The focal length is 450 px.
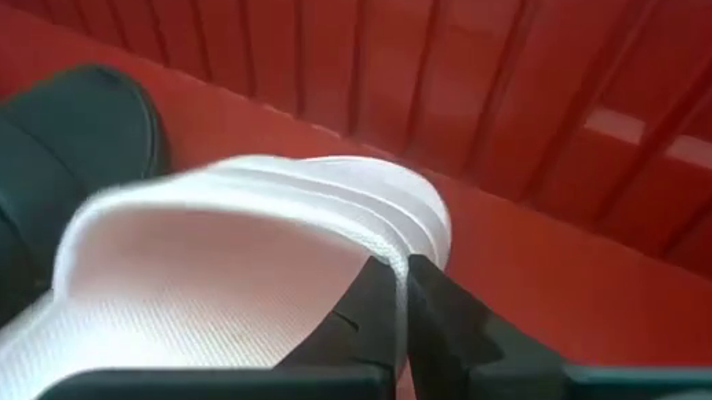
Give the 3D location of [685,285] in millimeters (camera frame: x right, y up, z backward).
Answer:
(167, -43, -220)

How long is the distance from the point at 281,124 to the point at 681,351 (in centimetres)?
23.8

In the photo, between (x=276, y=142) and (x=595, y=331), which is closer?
(x=595, y=331)

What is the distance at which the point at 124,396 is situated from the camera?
0.109 ft

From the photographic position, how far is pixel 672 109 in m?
0.177

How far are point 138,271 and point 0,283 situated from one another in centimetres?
5.6

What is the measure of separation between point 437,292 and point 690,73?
0.155m

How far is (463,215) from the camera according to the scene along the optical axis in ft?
0.801

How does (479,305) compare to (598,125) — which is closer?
(479,305)

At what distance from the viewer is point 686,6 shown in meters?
0.154

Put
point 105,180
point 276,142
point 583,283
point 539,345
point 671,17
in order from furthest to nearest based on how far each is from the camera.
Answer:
point 276,142 > point 583,283 > point 105,180 > point 671,17 > point 539,345

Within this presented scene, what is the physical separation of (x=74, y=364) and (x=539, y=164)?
20.9 cm

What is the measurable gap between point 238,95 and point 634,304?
0.250m

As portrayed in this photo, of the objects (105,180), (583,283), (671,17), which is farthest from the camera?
(583,283)

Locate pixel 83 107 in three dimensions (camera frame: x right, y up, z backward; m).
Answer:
(-0.133, 0.045, -0.219)

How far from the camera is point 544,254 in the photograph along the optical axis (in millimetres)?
233

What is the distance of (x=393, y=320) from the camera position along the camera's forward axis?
72 millimetres

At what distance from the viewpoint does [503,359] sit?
6.0 centimetres

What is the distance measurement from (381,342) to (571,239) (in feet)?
0.677

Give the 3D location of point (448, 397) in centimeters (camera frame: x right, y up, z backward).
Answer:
(1.5, -3.1, -6.9)

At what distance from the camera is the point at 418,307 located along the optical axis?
85 millimetres

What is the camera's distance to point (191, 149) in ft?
0.832
